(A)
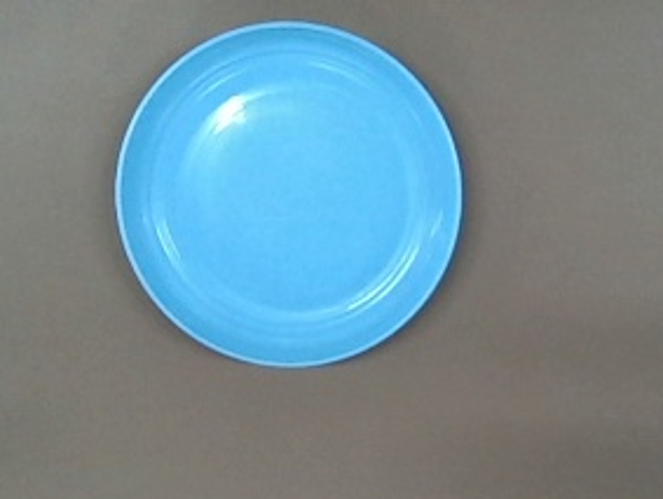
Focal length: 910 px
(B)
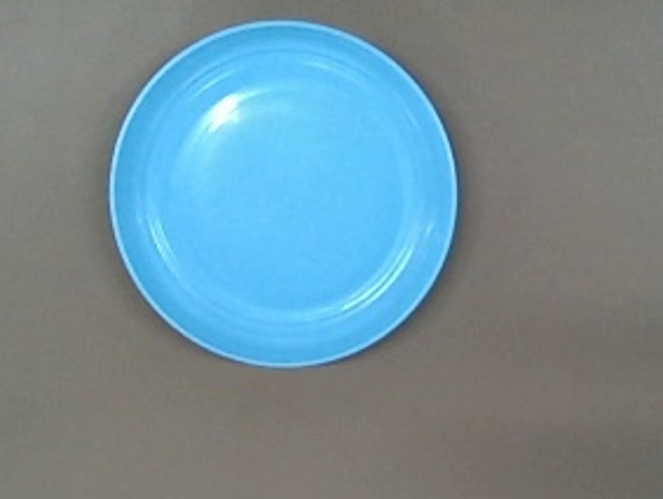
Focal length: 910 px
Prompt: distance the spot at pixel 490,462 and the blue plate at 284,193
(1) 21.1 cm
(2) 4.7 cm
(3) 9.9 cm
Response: 1

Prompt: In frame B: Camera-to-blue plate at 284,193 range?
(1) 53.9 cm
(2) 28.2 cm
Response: 1

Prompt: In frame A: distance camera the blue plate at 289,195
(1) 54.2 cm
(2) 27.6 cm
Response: 1

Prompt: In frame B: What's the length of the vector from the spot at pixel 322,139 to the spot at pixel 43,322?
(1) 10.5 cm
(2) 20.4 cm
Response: 2

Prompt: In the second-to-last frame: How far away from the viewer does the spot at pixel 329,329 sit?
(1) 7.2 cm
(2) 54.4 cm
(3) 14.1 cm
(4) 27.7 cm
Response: 2

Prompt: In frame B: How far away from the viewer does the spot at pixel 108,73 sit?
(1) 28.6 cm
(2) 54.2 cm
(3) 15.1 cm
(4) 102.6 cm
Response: 2

